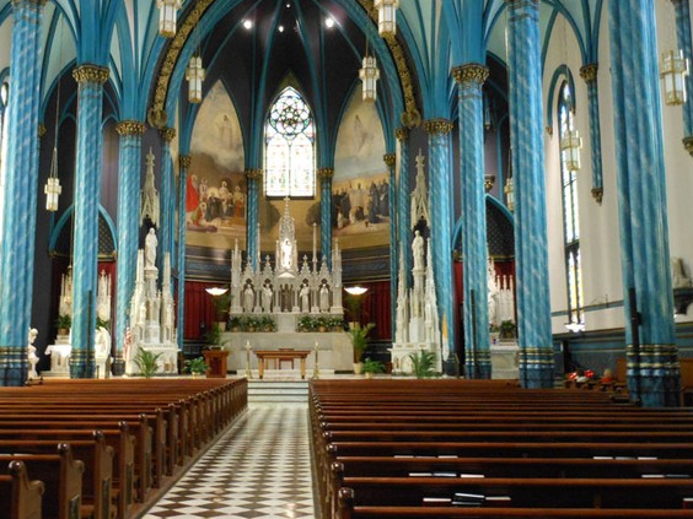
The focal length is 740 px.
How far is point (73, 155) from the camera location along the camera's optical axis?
32.6m

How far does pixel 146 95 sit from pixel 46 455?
82.5 ft

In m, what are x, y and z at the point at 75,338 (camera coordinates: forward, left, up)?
(20.37, 7.56, -2.19)

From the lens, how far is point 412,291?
27.0m

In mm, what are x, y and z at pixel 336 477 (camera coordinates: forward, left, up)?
(4053, 60, -1177)

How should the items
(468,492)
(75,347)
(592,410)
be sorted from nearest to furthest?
(468,492)
(592,410)
(75,347)

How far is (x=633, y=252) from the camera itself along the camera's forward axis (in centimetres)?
1096

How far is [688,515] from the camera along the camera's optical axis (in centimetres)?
343

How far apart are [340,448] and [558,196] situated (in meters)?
24.4

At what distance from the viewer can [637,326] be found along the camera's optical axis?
10.8 metres

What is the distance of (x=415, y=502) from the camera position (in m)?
4.22

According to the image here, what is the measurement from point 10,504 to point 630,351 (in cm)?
880

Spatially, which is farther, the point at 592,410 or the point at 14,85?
the point at 14,85

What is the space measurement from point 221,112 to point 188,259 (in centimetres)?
803

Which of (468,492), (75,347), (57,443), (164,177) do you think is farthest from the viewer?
(164,177)

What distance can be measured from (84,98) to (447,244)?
12798 millimetres

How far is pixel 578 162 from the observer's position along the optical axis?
20134 millimetres

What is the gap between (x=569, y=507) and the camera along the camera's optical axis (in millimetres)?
4250

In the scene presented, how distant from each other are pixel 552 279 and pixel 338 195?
13204mm

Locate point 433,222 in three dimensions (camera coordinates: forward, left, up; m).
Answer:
(26.31, -3.01, 1.30)

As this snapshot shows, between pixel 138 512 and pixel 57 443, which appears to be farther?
pixel 138 512

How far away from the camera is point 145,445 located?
25.9 feet

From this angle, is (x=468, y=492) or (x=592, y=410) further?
(x=592, y=410)
